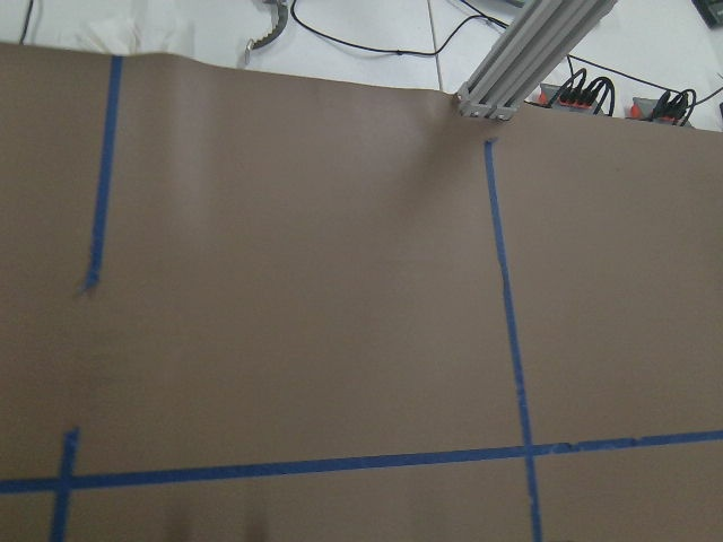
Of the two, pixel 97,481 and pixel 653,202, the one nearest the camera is pixel 97,481.
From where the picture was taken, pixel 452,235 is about 55.7 centimeters away.
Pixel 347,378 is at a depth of 47.8 centimeters.
